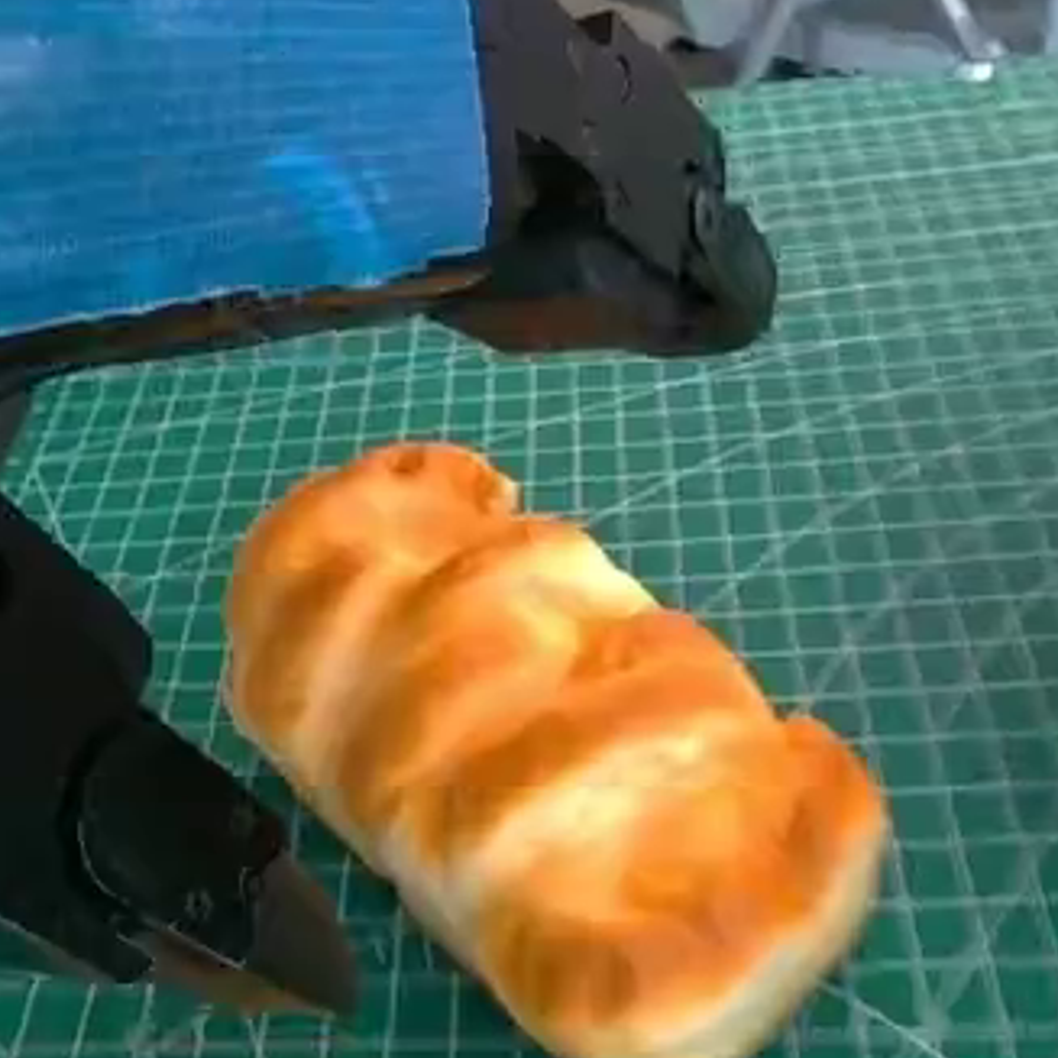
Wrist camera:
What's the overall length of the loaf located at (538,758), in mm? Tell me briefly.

Looks like 105mm.

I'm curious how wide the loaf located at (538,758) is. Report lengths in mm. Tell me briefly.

The loaf located at (538,758): about 54mm.

